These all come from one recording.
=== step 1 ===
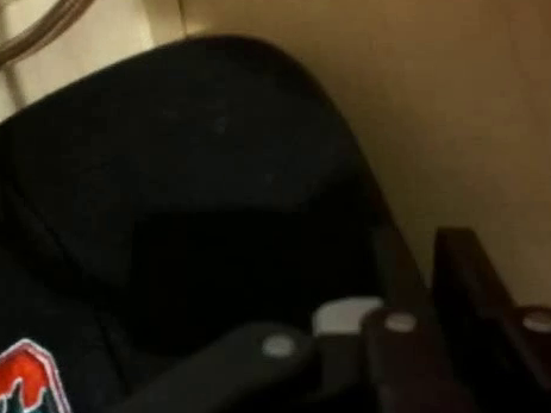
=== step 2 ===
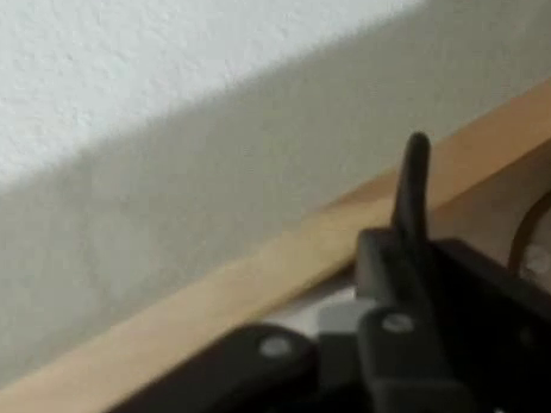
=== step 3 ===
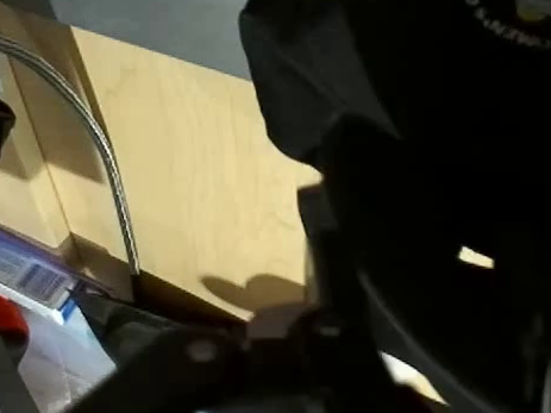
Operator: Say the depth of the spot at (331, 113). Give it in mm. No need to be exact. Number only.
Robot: 293
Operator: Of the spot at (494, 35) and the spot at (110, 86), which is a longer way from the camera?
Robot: spot at (110, 86)
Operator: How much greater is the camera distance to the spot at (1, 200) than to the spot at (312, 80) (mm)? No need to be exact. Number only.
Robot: 322
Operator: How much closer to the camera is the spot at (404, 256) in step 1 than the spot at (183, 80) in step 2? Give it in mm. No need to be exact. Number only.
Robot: 402
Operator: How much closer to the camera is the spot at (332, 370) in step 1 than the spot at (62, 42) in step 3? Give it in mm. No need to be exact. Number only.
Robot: 334
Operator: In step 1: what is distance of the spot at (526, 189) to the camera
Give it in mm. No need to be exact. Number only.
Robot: 198
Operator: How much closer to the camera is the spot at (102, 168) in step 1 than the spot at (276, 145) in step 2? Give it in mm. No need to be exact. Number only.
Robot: 367
